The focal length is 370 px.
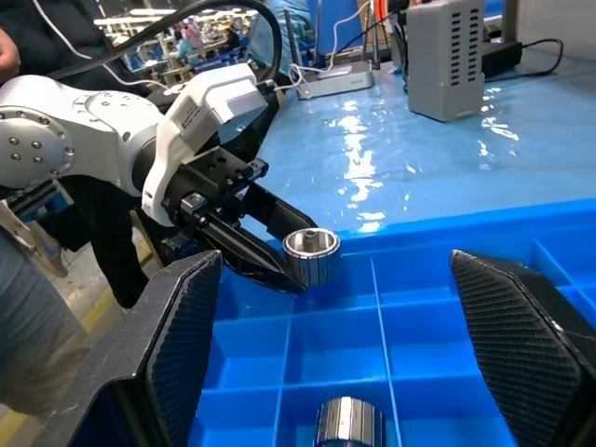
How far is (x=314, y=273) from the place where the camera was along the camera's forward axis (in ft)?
0.698

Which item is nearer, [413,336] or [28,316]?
[413,336]

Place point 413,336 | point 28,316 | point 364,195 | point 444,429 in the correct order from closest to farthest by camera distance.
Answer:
point 444,429, point 413,336, point 364,195, point 28,316

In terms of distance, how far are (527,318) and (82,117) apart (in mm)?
272

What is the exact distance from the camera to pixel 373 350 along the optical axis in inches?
8.69

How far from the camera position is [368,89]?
34.45 inches

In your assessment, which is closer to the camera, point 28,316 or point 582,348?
point 582,348

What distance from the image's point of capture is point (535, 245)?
0.751 feet

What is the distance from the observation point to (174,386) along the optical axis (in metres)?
0.067

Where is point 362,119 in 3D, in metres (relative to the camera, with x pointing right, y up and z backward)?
(0.134, 0.202, -0.694)

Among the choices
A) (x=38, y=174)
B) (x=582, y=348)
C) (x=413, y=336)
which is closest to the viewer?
(x=582, y=348)

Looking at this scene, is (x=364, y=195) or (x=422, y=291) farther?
(x=364, y=195)

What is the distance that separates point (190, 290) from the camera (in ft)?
0.257

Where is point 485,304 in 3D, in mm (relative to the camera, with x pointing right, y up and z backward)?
(45, -19, -85)

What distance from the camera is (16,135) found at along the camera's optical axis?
23.7 centimetres

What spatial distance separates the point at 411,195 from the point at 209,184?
0.257 metres

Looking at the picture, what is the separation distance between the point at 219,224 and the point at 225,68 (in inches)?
3.45

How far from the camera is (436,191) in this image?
1.304ft

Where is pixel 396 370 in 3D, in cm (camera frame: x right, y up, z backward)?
(5.9, -8.3, -20.8)

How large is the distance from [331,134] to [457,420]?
1.787ft

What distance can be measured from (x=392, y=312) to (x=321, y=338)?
4.5 centimetres

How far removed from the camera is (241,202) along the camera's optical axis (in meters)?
0.256
